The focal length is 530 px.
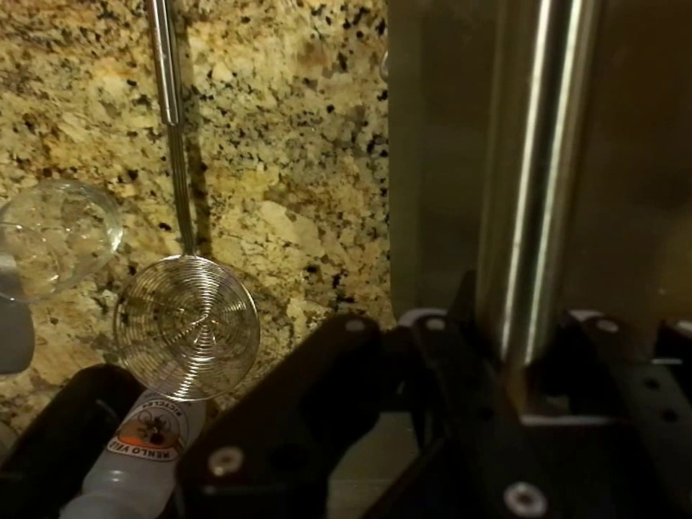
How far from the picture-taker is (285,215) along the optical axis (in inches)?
19.86

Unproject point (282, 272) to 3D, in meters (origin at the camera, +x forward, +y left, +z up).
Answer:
(0.533, 0.062, -0.013)

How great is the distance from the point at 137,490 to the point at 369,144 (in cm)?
36.5

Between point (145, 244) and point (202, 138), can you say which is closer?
point (202, 138)

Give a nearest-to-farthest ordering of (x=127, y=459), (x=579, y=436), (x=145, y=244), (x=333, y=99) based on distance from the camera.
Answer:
1. (x=579, y=436)
2. (x=333, y=99)
3. (x=127, y=459)
4. (x=145, y=244)

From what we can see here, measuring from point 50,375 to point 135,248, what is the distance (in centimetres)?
20.6

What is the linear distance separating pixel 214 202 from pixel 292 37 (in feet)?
0.54

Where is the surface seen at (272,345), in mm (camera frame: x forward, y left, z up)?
(573, 77, -92)

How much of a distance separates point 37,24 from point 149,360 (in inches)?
13.03

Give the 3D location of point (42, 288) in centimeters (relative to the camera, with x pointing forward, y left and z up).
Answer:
(56.4, 30.4, -3.0)

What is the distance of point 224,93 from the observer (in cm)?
46.0

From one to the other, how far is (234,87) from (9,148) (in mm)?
218

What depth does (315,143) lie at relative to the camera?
0.47 meters

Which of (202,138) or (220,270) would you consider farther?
(220,270)

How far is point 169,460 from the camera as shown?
518 millimetres

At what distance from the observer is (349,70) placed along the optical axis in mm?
440

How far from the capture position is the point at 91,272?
536 millimetres

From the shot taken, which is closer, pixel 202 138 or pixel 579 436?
pixel 579 436

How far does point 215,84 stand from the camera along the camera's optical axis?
18.04 inches

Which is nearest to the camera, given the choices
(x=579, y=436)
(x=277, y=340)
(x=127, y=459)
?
(x=579, y=436)

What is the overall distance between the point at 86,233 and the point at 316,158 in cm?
23.3

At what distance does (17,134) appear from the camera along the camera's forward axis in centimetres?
49.8

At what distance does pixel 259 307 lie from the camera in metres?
0.55
